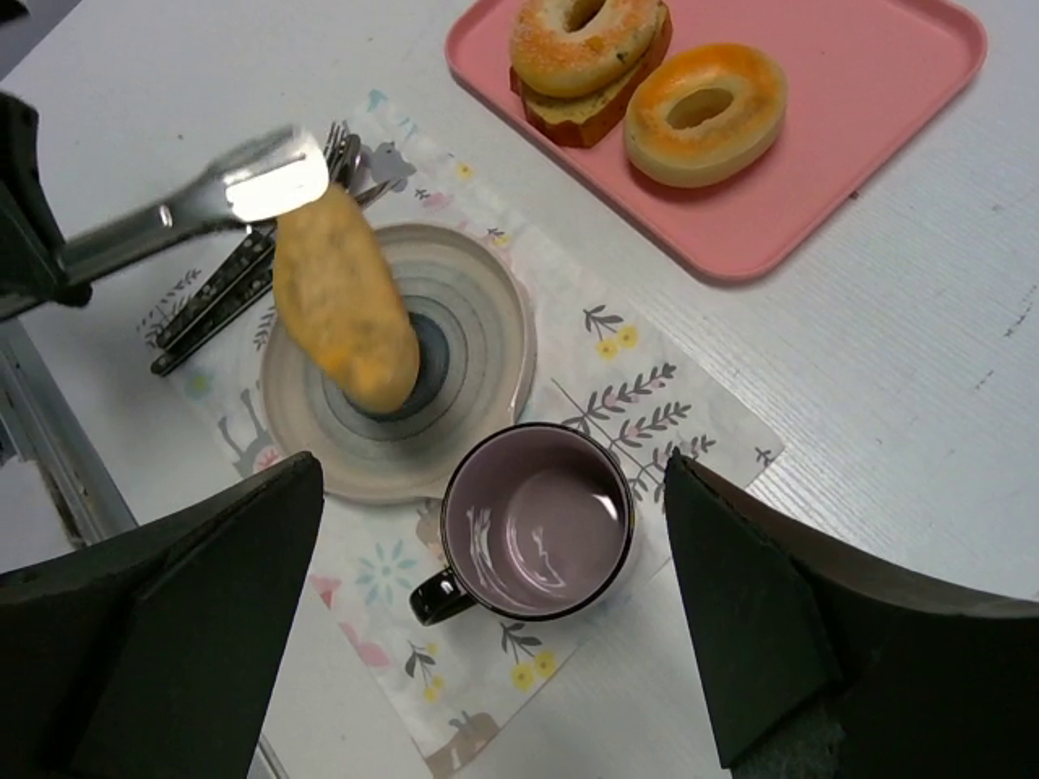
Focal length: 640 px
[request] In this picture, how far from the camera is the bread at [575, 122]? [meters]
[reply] 0.41 m
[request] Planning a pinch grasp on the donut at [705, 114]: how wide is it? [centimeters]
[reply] 10 cm
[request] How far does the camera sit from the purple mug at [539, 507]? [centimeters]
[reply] 37 cm
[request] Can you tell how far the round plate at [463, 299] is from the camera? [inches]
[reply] 16 in
